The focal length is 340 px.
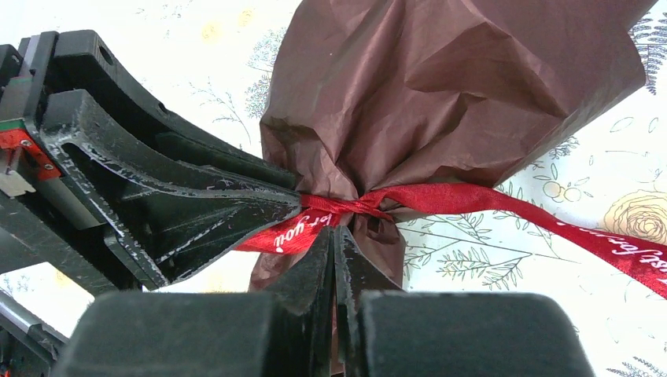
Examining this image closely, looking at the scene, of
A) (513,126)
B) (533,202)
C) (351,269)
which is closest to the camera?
(351,269)

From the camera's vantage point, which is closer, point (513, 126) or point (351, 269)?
point (351, 269)

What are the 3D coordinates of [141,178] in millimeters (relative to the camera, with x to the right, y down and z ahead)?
(-67, -5, 115)

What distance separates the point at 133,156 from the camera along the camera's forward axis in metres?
0.12

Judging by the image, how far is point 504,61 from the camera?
15.5 cm

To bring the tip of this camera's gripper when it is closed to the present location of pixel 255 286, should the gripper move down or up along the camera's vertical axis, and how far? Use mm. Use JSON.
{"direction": "down", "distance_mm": 41}

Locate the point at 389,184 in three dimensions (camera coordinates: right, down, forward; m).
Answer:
(0.029, -0.004, 0.189)

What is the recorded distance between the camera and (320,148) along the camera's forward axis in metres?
0.20

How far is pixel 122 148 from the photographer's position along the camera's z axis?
0.11 meters

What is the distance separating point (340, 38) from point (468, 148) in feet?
0.30

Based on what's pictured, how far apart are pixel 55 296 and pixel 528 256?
45.3 centimetres

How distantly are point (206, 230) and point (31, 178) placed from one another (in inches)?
2.88

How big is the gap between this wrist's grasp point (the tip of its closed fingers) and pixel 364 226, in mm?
44

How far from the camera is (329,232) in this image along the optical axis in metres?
0.14

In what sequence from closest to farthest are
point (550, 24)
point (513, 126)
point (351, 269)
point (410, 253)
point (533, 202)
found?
point (351, 269) < point (550, 24) < point (513, 126) < point (533, 202) < point (410, 253)

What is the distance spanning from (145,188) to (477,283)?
18.4 cm

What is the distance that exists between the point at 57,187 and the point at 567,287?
0.780ft

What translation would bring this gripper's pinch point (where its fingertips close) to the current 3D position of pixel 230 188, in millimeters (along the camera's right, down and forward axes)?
(-48, -20, 5)

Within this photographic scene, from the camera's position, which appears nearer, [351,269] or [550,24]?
[351,269]

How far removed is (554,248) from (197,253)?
19.5 cm

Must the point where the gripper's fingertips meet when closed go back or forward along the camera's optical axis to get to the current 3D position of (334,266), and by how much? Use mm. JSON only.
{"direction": "back", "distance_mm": 51}

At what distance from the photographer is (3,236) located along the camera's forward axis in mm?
116

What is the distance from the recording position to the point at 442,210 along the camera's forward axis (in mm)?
176

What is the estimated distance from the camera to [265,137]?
220 millimetres

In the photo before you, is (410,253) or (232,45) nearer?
(410,253)

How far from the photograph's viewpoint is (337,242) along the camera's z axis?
120 mm

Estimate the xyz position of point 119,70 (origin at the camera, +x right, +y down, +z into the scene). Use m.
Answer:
(-0.088, -0.050, 0.137)
